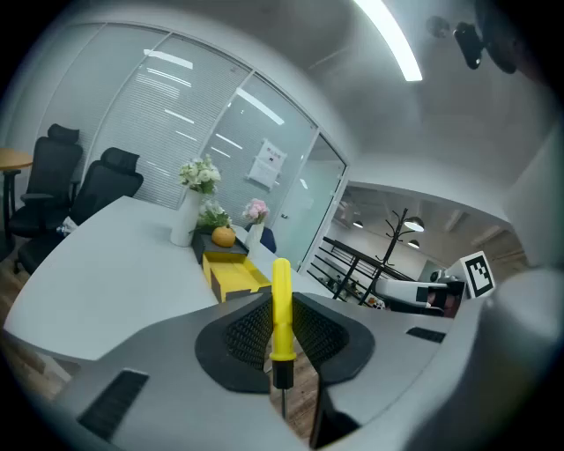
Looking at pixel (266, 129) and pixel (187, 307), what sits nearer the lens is pixel (187, 307).
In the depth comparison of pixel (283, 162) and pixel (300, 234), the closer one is pixel (283, 162).
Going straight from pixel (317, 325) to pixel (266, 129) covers 166 centimetres.
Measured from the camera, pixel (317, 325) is 7 centimetres away.
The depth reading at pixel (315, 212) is 227 centimetres.
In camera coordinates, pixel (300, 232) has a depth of 232 centimetres.
